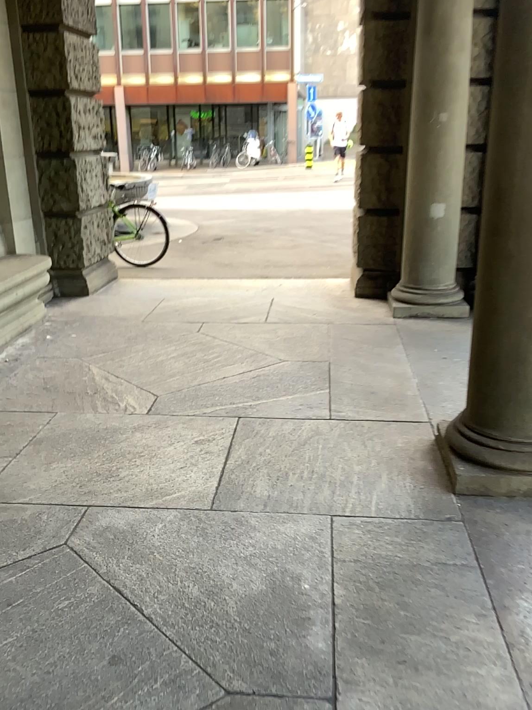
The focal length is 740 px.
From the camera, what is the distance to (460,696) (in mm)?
1990

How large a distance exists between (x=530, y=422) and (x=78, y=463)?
1.98 metres

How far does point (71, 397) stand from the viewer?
4.20 m

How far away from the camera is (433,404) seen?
4039 mm

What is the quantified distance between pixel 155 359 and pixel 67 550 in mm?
2277

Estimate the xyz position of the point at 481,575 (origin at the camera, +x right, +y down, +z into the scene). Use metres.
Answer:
(0.74, 0.75, 2.53)

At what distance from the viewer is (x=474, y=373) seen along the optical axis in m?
3.18

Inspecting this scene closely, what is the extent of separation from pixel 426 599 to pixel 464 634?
19cm

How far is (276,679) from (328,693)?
15 centimetres

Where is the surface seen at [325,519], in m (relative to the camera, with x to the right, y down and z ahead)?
(0.23, 0.64, 2.90)

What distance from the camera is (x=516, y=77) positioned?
277 cm

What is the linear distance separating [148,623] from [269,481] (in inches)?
41.2

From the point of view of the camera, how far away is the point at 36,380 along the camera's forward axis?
4486mm

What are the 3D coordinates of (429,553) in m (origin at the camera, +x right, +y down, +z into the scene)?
(0.59, 0.71, 2.65)

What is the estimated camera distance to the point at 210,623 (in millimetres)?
2281

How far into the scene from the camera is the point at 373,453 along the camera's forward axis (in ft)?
11.4

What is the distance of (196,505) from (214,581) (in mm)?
547

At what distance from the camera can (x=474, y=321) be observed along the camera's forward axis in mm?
3138
